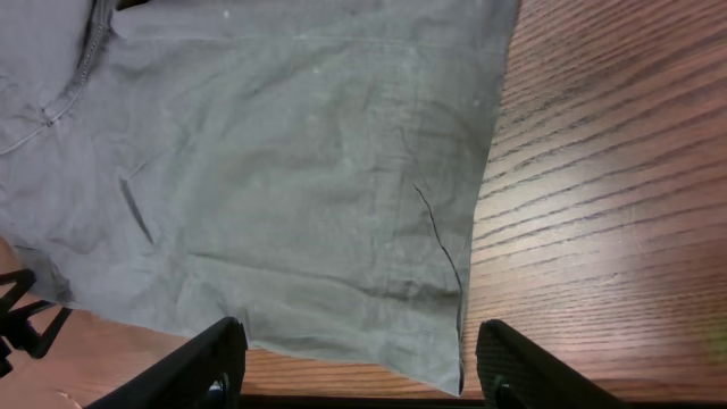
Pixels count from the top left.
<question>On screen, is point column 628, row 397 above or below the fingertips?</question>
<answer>Below</answer>
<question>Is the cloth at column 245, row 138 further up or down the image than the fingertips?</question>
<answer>Up</answer>
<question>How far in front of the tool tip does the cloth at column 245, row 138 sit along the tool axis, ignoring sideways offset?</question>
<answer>15.4 cm</answer>
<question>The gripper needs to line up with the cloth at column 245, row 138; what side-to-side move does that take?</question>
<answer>Left 7.2 cm</answer>
